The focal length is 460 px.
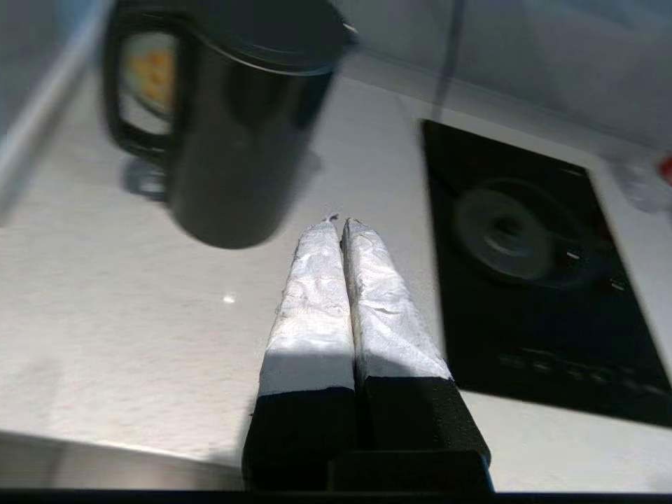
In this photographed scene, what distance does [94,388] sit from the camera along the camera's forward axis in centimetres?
36.0

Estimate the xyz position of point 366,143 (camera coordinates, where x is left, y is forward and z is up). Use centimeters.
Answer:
(-4.0, 64.9, 15.3)

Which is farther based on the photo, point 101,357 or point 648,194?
point 648,194

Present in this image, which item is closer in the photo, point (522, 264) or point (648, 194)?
point (522, 264)

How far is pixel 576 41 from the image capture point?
69.6 centimetres

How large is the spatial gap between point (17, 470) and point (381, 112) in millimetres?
618

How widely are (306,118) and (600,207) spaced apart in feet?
1.884

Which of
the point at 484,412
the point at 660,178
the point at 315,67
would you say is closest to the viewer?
the point at 315,67

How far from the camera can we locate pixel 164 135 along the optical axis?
41.1 centimetres

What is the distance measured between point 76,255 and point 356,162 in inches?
14.43

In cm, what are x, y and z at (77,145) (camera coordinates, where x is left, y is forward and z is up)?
(28.7, 48.0, 11.8)

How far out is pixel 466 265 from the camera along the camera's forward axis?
578 millimetres

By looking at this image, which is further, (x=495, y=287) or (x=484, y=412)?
(x=495, y=287)

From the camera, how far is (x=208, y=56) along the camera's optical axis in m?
0.317

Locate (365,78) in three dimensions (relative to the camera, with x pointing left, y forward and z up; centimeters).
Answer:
(-4.3, 71.8, 27.1)

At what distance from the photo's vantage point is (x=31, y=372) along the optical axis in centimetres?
34.9

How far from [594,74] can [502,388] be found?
53.4 centimetres

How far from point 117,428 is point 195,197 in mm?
212

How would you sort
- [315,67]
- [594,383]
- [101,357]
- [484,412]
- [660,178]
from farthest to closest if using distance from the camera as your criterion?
1. [660,178]
2. [594,383]
3. [484,412]
4. [101,357]
5. [315,67]

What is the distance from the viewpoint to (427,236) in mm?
587

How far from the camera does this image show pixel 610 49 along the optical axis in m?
0.705

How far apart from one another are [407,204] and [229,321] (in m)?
0.293

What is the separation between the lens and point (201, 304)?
0.433m
